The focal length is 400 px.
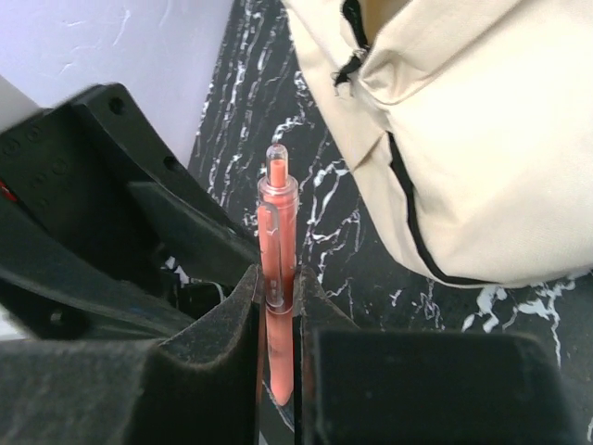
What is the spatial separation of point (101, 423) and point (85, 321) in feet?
0.491

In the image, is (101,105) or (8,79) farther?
(8,79)

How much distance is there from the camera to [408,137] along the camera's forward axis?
0.885 feet

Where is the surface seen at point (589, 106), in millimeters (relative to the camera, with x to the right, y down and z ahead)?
(146, -58, 196)

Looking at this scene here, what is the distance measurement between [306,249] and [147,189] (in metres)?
0.290

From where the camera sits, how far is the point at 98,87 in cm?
17.1

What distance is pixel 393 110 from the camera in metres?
0.276

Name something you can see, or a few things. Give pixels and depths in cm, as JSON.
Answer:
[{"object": "pink pen", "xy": [279, 269], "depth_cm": 12.8}]

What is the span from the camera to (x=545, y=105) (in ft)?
0.706

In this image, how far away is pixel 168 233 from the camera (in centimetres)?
19.0

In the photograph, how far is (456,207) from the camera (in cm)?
24.9

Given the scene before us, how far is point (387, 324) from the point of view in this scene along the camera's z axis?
0.354m

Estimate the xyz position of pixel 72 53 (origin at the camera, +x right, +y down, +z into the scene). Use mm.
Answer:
(-340, -257, 612)

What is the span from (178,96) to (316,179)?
1.298 feet

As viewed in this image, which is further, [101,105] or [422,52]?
[422,52]

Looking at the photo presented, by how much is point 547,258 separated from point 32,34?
0.695 m

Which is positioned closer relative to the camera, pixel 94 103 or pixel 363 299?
pixel 94 103

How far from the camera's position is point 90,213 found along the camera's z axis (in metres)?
0.171
